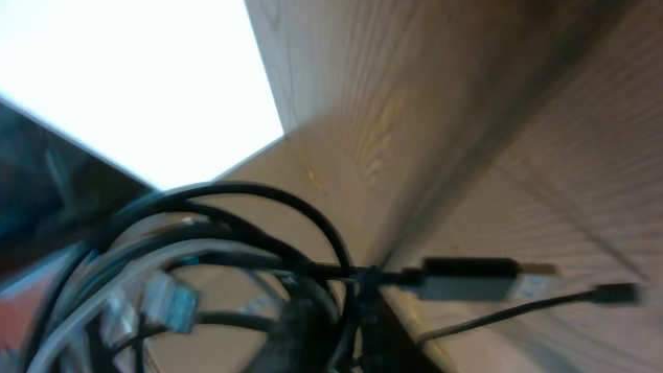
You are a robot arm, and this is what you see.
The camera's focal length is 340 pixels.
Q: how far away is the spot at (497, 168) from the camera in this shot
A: ~0.237 m
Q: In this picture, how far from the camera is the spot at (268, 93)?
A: ~0.767 m
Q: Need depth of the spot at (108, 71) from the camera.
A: ~0.497 m
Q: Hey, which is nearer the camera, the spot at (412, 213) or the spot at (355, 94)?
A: the spot at (355, 94)
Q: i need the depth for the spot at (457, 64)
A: ~0.209 m
